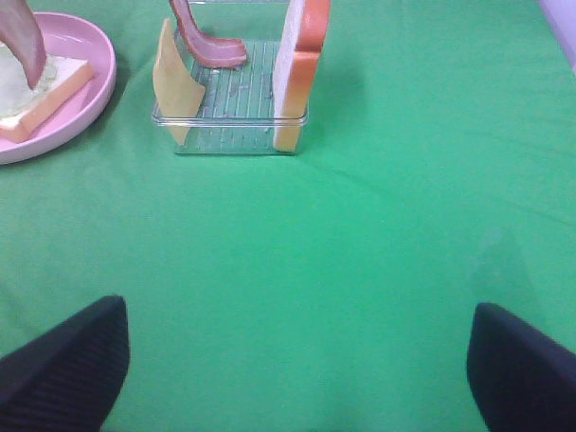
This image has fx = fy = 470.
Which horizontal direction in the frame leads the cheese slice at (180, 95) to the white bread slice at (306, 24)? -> Right.
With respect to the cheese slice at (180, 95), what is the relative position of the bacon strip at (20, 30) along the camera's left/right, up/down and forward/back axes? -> Left 12.0 centimetres, then up 4.2 centimetres, then back 4.3 centimetres.
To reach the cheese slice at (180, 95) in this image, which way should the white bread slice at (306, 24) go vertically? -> Down.
